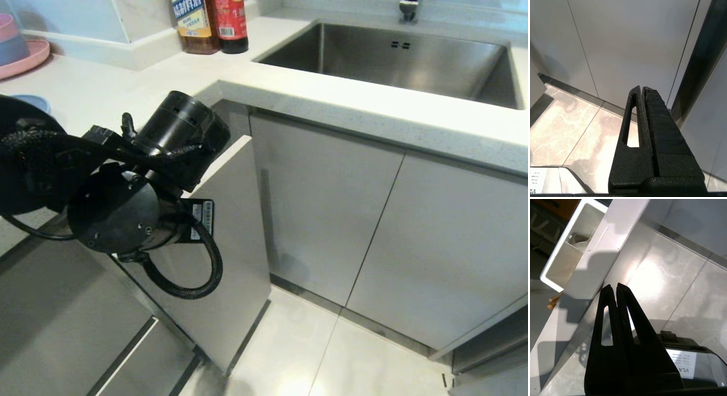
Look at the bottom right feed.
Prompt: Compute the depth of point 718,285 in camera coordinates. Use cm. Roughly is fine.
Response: Depth: 86cm.

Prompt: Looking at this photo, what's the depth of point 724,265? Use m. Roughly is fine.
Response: About 0.85m.

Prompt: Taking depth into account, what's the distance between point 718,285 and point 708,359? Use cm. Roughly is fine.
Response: Looks like 37cm.

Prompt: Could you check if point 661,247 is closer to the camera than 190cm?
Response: Yes.

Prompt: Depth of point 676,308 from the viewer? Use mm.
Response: Roughly 885mm.

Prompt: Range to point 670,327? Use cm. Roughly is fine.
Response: 90cm.

